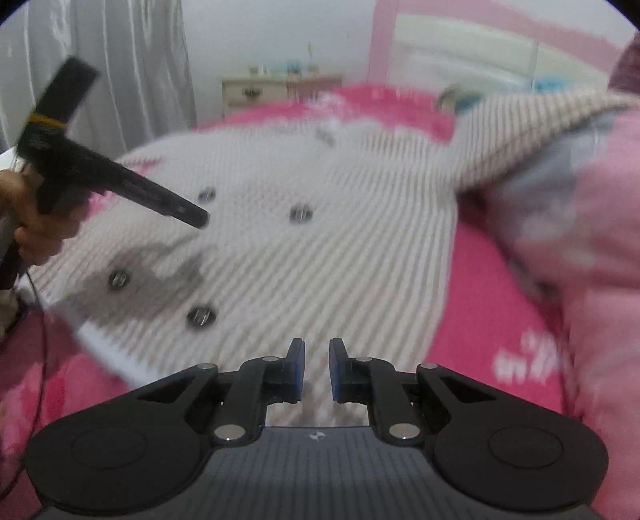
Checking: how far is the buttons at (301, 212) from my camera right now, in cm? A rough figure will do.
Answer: Approximately 36cm
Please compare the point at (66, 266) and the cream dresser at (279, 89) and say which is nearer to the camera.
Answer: The point at (66, 266)
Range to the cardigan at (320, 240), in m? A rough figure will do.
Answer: Approximately 0.32m
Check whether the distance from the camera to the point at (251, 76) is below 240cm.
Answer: Yes
